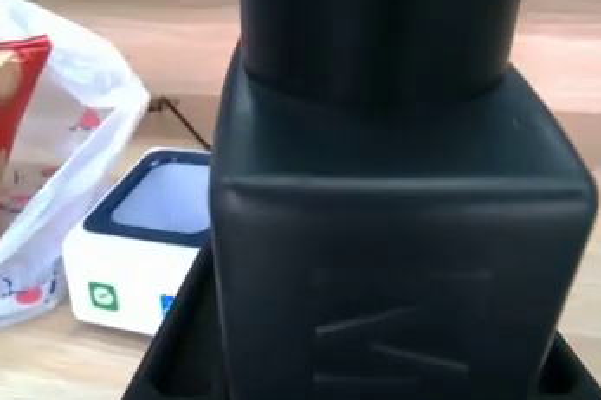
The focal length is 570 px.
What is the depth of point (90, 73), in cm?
42.4
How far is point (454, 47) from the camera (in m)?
0.057
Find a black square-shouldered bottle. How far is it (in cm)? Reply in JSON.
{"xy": [402, 196], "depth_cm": 5.1}
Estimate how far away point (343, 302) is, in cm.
5.7
